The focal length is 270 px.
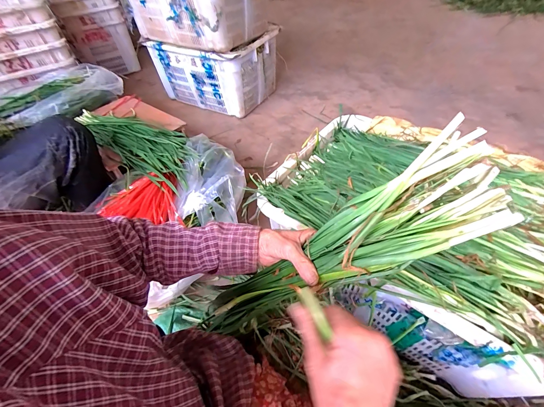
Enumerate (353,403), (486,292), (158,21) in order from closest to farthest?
(353,403) → (486,292) → (158,21)

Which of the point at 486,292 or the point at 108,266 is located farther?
the point at 486,292

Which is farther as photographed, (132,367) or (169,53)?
(169,53)

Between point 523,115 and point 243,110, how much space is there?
60.84 inches

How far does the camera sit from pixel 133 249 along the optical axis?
1.170 feet

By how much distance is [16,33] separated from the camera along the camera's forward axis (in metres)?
1.11

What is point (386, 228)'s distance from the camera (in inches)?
11.48

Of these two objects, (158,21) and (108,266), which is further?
(158,21)

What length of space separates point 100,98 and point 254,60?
2.409ft

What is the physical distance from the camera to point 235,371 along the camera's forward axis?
0.41m

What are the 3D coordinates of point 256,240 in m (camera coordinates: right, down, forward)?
(-0.022, 0.055, 0.389)

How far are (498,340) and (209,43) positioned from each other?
4.520ft

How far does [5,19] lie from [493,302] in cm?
178.7

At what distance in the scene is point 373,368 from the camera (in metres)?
0.22

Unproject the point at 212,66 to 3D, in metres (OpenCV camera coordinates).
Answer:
(-0.290, -0.674, 1.312)

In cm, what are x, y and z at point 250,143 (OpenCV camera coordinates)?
(-11.2, -31.8, 140.7)

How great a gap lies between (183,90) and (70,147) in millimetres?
978

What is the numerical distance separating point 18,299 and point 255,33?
56.05 inches

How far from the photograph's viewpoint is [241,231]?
39.8 cm

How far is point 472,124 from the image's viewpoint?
1.31 meters

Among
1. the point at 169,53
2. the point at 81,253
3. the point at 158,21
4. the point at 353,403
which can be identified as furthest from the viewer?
the point at 169,53

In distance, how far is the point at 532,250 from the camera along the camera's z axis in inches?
18.37

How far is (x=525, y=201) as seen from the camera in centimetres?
56.3
